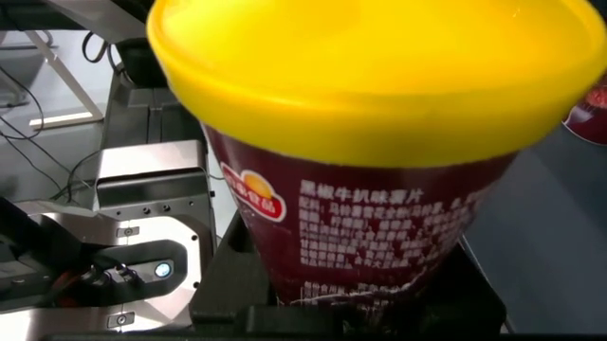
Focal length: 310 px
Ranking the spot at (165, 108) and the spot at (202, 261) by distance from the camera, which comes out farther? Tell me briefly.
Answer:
It would be the spot at (165, 108).
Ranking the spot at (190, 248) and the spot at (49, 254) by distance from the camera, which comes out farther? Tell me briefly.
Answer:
It would be the spot at (190, 248).
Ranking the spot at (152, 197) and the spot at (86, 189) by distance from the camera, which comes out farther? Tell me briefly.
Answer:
It would be the spot at (86, 189).
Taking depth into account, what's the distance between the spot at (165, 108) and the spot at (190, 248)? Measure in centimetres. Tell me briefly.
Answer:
About 22.1cm, straight-line.
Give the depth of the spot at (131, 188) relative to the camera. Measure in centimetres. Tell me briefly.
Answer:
About 39.7cm.
